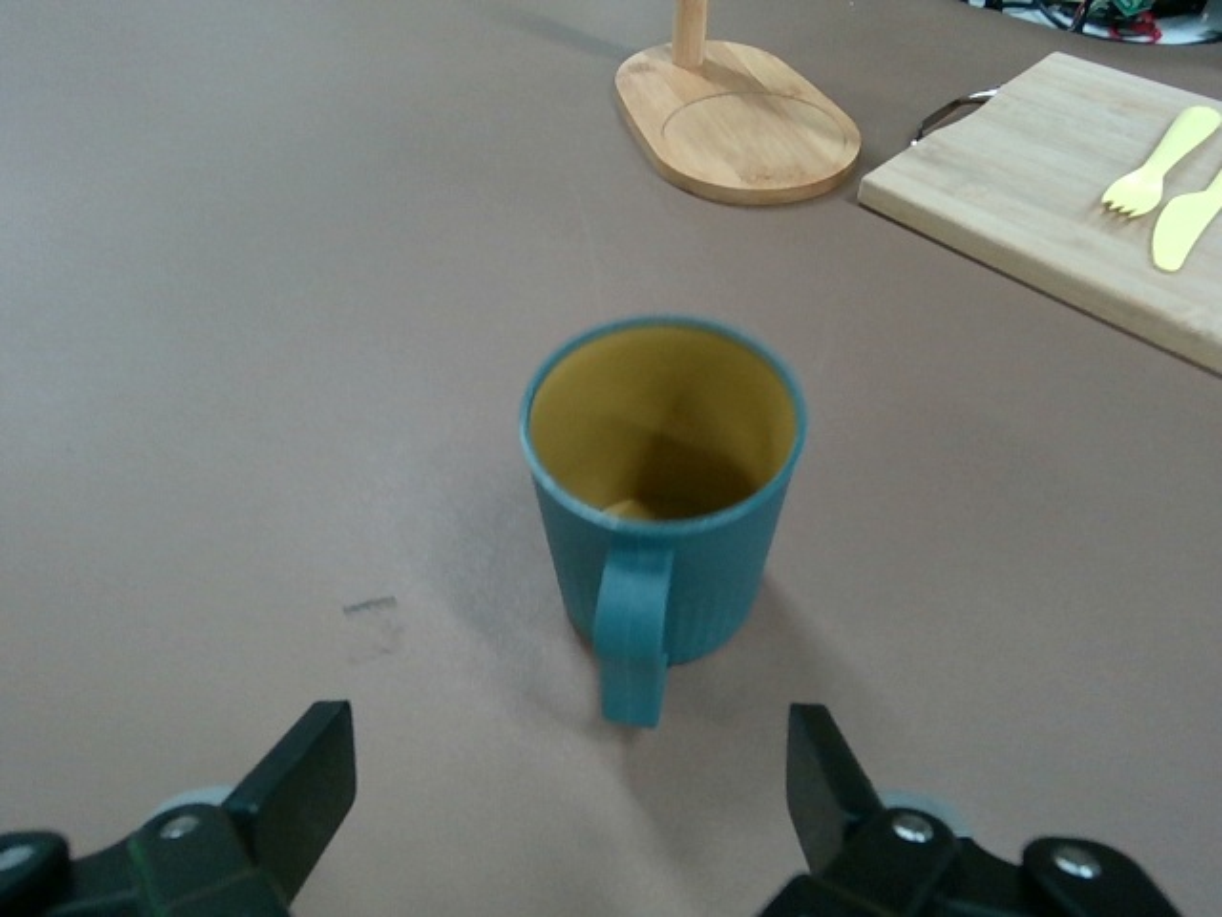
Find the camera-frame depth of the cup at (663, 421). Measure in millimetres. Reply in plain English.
The distance from the camera to the cup at (663, 421) is 266 mm.
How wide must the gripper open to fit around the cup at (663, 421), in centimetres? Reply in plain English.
The width of the cup at (663, 421) is 7.5 cm.
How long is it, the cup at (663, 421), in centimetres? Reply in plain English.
The longest measurement of the cup at (663, 421) is around 11.7 cm.
